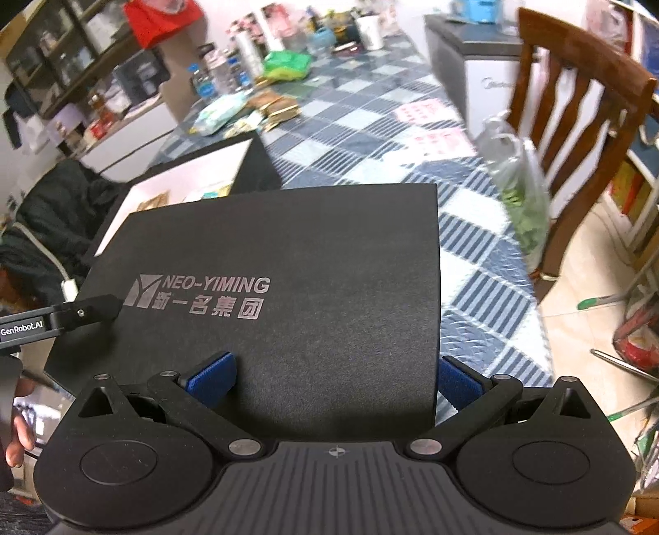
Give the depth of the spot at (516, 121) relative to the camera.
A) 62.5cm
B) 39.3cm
A
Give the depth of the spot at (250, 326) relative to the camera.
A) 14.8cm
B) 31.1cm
A
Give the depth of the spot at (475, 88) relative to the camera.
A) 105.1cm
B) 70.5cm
B
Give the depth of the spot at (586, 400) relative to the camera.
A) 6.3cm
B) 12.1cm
A
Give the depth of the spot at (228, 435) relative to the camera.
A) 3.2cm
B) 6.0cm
B
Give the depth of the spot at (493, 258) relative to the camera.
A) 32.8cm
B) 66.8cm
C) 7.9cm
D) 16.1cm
A
